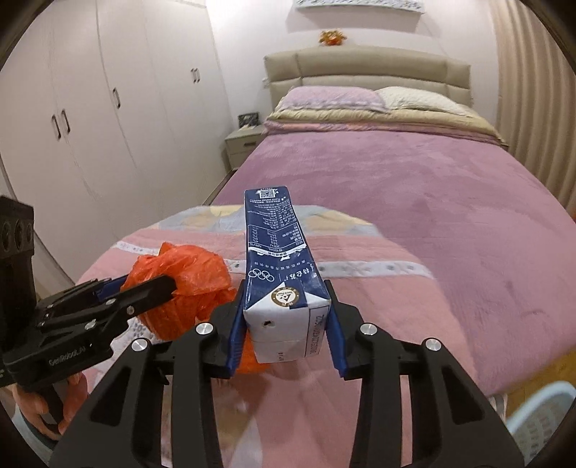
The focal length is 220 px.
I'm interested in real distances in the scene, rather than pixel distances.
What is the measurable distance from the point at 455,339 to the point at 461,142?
140.7 cm

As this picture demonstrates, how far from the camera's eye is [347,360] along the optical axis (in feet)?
0.208

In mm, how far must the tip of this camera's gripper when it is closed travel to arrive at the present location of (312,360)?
70

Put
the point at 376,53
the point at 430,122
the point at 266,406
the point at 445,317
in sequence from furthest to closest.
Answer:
the point at 376,53 > the point at 430,122 > the point at 445,317 > the point at 266,406

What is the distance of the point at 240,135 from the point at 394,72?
1.478 metres

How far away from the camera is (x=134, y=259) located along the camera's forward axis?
280mm

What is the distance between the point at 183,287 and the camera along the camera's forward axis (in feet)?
0.405

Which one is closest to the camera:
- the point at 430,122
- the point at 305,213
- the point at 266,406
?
the point at 266,406

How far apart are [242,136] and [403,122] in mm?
1336

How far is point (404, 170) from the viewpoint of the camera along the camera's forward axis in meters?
0.748

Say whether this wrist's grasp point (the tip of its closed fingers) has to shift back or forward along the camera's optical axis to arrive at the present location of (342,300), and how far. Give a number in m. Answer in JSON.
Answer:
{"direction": "forward", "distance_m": 0.059}

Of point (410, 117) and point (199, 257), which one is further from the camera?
point (410, 117)

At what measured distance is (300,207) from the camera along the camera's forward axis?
0.307 meters

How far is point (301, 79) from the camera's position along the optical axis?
1539 millimetres

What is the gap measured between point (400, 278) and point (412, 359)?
14.4cm

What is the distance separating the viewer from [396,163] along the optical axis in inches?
31.49

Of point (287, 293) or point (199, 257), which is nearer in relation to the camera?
point (287, 293)

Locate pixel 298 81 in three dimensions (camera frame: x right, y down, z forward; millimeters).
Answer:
(91, -1279, 1546)

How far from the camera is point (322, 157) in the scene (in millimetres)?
926

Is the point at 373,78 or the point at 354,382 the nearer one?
the point at 354,382

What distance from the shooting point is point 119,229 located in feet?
3.093

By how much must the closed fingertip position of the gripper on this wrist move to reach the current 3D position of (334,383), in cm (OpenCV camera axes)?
(3.3, 7.5, 0.8)

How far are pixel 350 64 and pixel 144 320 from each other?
201.2 cm

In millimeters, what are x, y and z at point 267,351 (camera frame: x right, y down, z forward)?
(-10, 59, 100)

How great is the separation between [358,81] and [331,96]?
475 mm

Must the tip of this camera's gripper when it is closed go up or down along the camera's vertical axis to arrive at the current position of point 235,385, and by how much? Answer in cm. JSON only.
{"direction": "down", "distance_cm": 8.6}

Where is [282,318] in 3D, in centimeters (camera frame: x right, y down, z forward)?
(-0.2, 3.4, 8.4)
